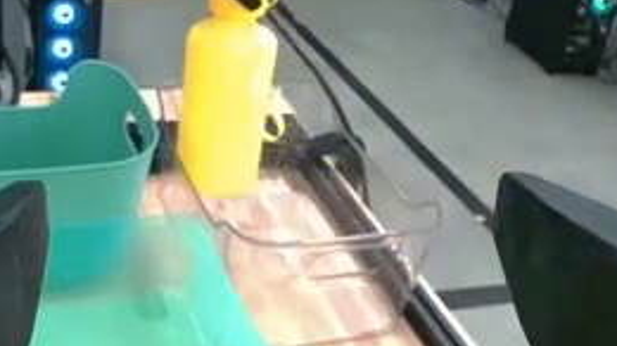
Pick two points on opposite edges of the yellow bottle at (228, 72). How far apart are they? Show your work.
True span ≈ 16.2 cm
Opposite edges: (218, 196), (235, 0)
Span in pixels = √((235 − 218)² + (196 − 0)²) = 197 px
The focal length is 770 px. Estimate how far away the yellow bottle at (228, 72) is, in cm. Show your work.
Distance = focal length × true span ÷ span in pixels = 770 × 16.2 ÷ 197 = 63.3 cm
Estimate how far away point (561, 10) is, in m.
3.49
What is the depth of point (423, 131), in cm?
289.2
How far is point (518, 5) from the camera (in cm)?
372.0
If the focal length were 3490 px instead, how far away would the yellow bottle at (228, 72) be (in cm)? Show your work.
Distance = focal length × true span ÷ span in pixels = 3490 × 16.2 ÷ 197 = 287.0 cm
